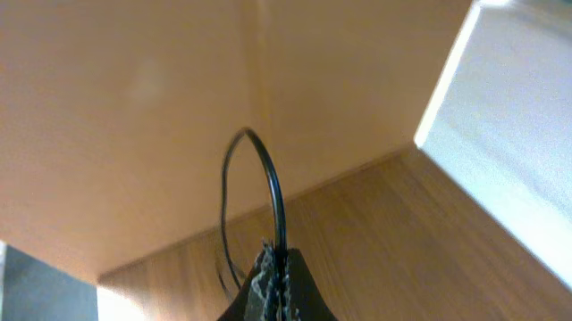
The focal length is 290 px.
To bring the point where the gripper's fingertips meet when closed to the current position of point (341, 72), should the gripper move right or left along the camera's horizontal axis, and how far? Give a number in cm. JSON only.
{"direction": "right", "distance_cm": 9.4}

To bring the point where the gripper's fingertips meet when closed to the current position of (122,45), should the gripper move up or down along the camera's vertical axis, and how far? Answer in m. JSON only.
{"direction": "up", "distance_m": 0.154}

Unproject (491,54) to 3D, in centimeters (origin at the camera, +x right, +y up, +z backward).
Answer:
(36.9, 19.2, -51.8)

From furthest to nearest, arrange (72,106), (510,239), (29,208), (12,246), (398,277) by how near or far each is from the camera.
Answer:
(510,239) > (398,277) > (12,246) > (29,208) > (72,106)

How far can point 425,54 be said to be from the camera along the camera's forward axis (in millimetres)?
559

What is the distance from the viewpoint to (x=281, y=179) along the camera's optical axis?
2.048 feet

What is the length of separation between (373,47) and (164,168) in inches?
15.45

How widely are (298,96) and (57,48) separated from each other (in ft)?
1.033

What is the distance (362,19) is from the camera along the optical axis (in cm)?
43.4

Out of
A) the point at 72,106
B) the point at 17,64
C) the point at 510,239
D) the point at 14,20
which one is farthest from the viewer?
the point at 510,239

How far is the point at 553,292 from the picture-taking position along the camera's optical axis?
0.534m

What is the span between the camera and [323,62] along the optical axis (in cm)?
45.7

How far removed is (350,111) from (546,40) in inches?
12.37

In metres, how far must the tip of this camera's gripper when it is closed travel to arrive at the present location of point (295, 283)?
0.027

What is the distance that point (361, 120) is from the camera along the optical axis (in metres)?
0.613

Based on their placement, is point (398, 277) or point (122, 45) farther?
point (398, 277)

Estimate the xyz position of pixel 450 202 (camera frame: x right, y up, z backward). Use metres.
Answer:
(0.375, -0.096, -0.659)

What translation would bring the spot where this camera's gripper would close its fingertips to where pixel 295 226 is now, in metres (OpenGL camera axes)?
(0.019, -0.108, -0.534)

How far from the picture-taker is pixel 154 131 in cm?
39.5

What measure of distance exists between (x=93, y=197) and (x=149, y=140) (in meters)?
0.127

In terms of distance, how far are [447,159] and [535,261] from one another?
0.869ft

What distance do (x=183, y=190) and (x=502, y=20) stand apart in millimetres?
615

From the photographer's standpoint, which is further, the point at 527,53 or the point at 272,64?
the point at 527,53

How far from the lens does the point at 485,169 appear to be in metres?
0.616

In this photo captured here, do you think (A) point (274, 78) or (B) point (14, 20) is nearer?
(B) point (14, 20)

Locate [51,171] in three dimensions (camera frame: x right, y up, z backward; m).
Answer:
(-0.298, -0.014, -0.363)

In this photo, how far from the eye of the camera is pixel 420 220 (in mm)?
631
